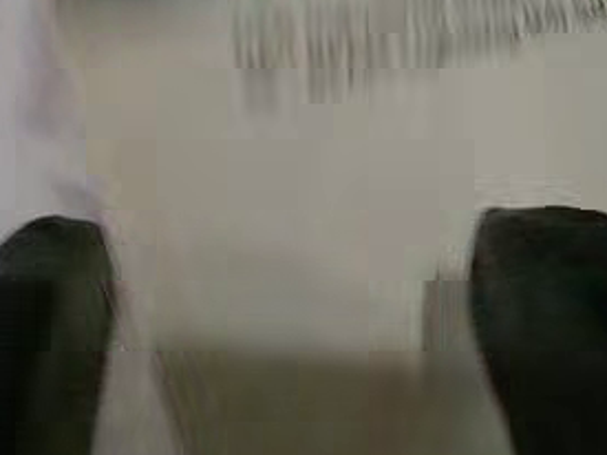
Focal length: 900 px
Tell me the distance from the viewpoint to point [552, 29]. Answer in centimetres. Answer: Somewhere near 13.8 centimetres.
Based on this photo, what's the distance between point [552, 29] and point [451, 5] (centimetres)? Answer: The distance is about 1.6 centimetres.
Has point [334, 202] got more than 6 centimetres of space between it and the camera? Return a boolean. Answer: true
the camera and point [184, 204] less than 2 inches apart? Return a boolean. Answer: false
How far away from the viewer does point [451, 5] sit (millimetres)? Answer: Close to 137 millimetres.
